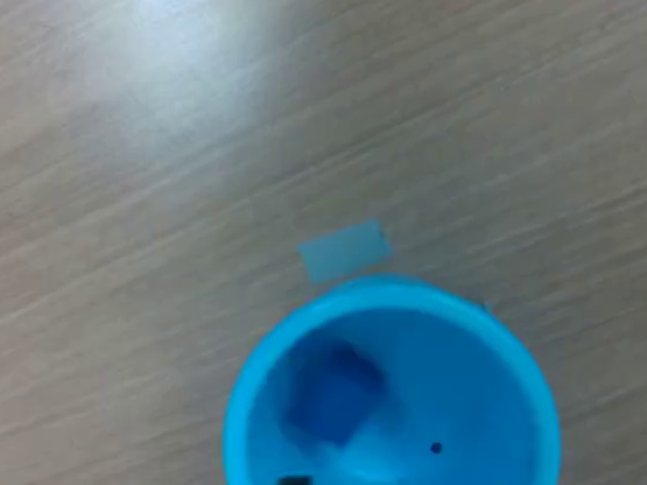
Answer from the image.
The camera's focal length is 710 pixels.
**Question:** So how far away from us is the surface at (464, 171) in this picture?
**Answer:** 27.0 centimetres

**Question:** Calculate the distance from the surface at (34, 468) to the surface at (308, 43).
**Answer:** 20.4 centimetres

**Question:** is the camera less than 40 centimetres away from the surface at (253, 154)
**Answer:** yes

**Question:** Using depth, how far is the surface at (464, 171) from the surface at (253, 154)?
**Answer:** 8.1 centimetres

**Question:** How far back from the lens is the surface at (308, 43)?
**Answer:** 26.8 centimetres

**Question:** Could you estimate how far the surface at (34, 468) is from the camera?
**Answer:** 29.8 centimetres

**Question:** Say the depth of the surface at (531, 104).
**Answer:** 26.5 centimetres

